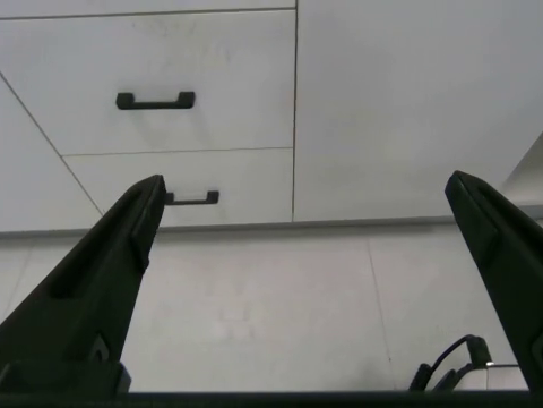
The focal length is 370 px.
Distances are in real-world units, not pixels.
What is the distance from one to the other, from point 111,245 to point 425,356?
2.333 ft

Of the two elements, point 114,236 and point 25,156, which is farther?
point 25,156

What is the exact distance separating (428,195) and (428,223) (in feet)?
0.595

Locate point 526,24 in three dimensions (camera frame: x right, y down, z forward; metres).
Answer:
(0.300, -0.211, 0.418)

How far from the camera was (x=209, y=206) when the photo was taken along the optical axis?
683 millimetres

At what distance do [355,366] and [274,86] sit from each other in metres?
0.505

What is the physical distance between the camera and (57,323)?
0.235 ft

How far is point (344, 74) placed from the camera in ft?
1.532

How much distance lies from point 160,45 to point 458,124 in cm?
42.9

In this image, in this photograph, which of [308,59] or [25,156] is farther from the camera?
[25,156]

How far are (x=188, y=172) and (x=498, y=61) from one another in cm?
47.2

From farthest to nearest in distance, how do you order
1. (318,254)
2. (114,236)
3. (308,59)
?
(318,254), (308,59), (114,236)

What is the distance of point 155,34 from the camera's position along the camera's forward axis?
16.74 inches

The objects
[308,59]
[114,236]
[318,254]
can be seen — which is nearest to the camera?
[114,236]

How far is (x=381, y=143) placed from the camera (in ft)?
1.849

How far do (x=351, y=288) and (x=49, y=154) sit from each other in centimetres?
59.4

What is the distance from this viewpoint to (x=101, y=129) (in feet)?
1.770

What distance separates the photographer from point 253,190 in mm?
649

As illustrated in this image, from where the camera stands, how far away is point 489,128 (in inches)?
21.53

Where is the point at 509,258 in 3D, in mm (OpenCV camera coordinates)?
(60, 14, 90)

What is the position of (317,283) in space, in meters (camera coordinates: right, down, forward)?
(0.094, 0.165, 0.755)

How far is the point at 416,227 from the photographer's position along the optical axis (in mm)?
826
